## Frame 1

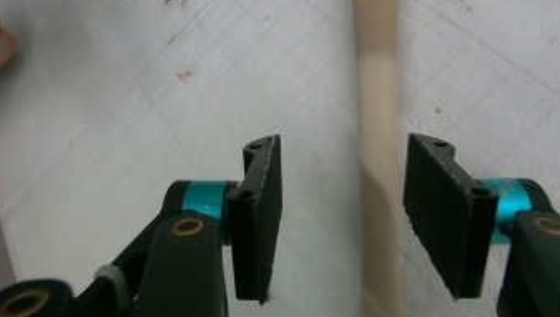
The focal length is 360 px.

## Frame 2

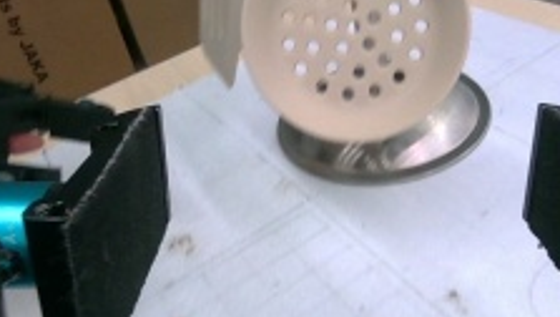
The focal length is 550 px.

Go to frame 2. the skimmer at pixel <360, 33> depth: 25.4 cm.
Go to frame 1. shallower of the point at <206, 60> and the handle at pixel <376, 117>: The handle at pixel <376, 117>.
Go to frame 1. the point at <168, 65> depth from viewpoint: 20.4 cm.
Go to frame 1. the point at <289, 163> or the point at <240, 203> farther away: The point at <289, 163>.
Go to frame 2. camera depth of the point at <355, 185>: 33.6 cm.
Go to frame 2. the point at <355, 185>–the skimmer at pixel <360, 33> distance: 11.1 cm.
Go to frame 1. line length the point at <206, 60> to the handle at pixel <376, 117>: 9.8 cm.
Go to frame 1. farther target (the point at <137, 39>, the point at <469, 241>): The point at <137, 39>.
